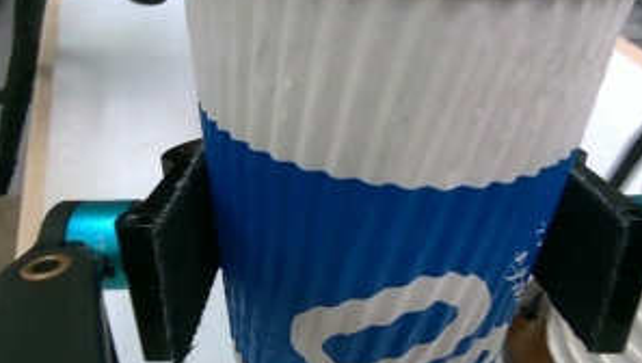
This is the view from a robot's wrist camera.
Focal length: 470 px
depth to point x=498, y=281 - 74 mm
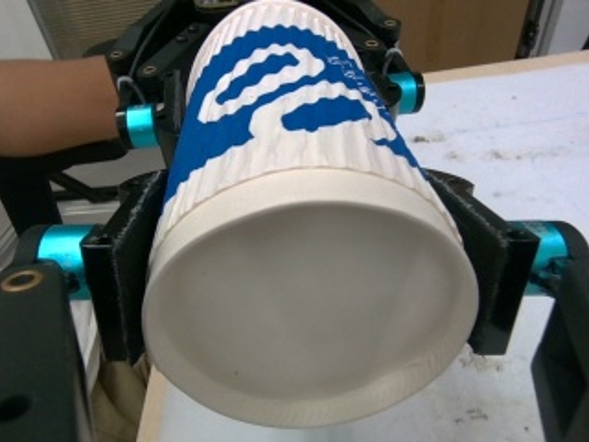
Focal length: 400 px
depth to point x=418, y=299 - 78 mm
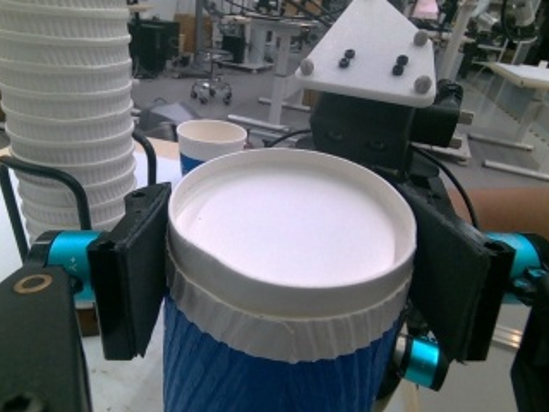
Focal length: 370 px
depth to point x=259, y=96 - 3593 mm
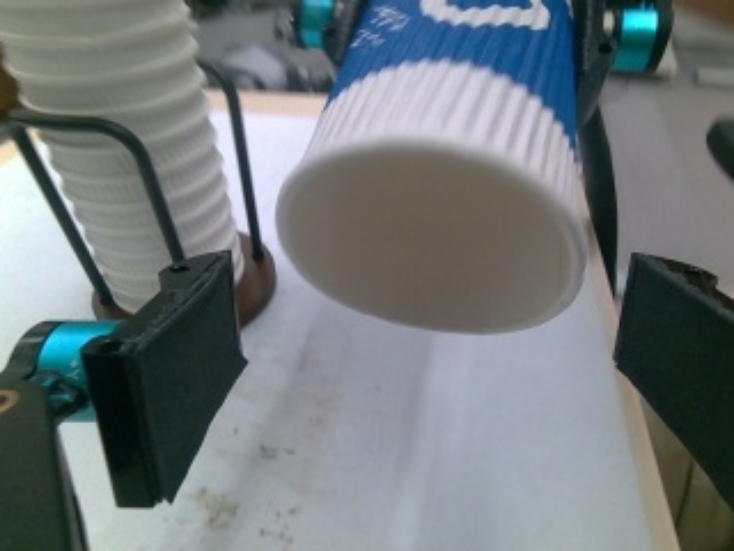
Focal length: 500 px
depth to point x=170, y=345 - 79 mm
